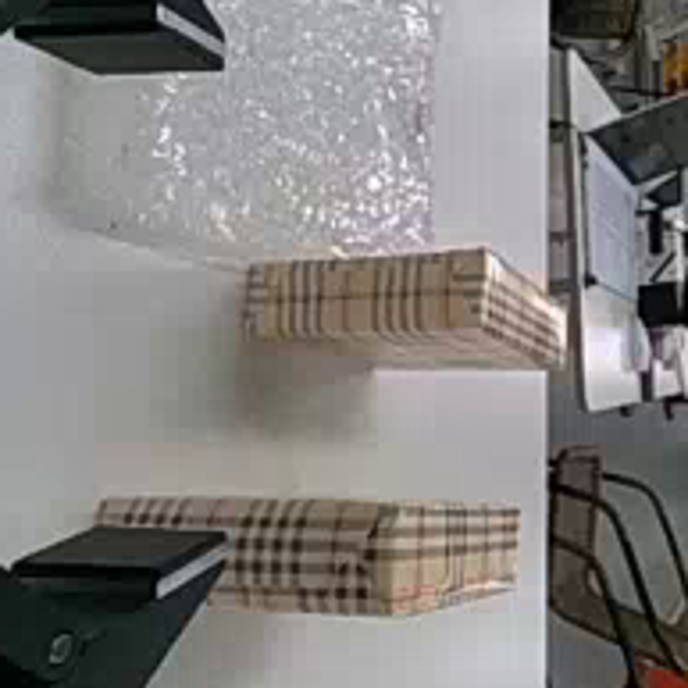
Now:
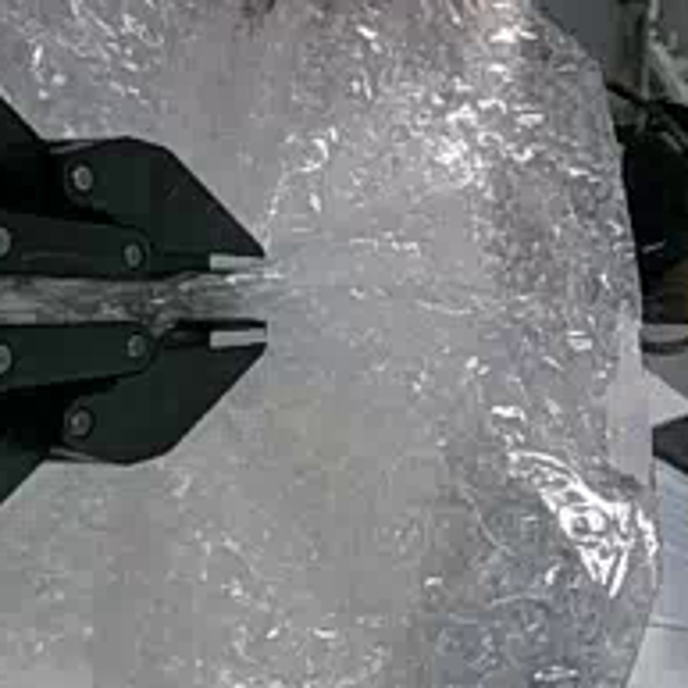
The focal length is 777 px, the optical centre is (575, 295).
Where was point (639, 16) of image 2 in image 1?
out of view
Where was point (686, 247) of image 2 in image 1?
out of view
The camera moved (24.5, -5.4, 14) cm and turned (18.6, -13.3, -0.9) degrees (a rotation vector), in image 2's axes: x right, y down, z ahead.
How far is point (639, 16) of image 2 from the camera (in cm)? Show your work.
Same point in image 1: out of view, so can't triangulate
Depth ≈ 349.8 cm
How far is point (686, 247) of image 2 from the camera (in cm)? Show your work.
Same point in image 1: out of view, so can't triangulate
Depth ≈ 139.2 cm
